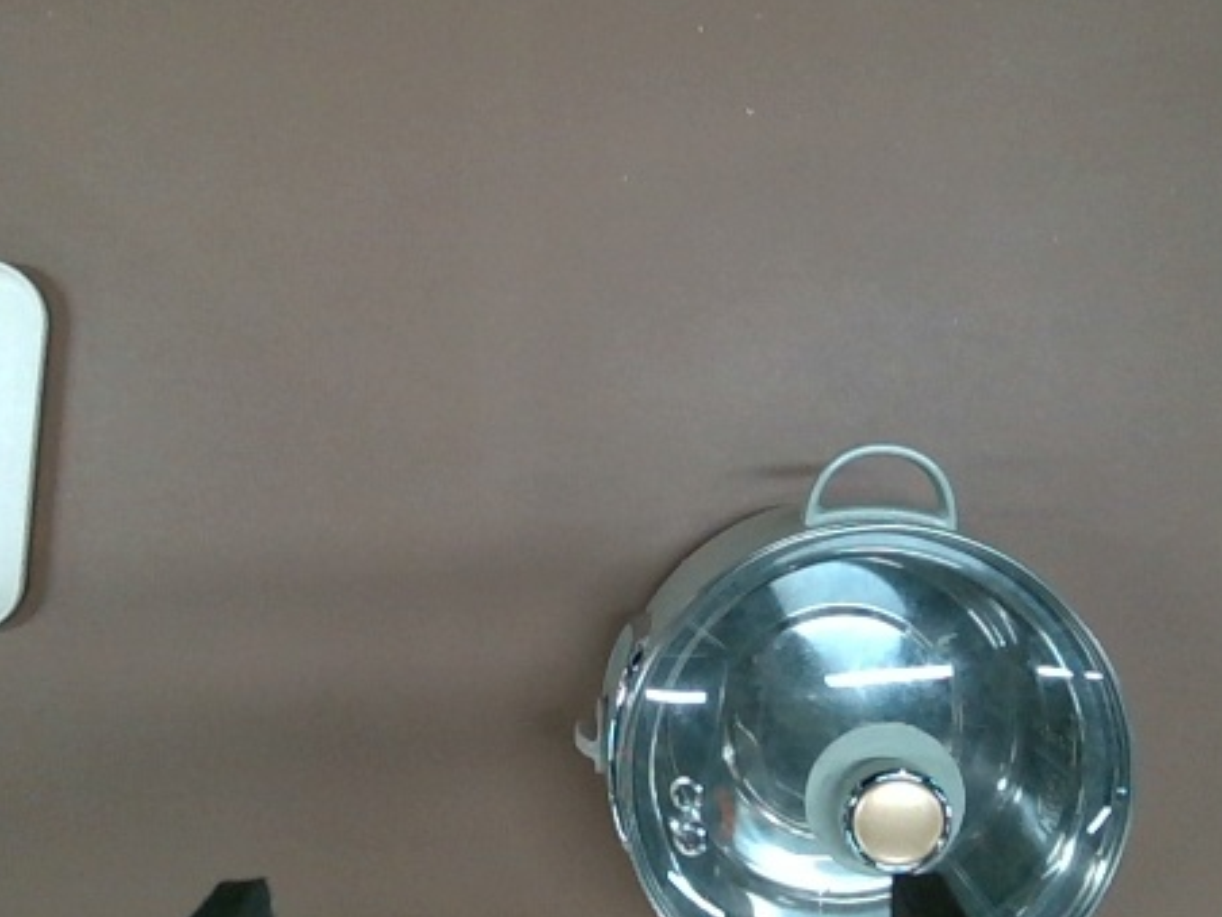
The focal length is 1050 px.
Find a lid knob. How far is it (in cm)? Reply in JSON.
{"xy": [896, 812], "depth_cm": 43.0}
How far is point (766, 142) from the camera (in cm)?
59.7
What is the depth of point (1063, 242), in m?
0.597
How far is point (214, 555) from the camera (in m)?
0.616
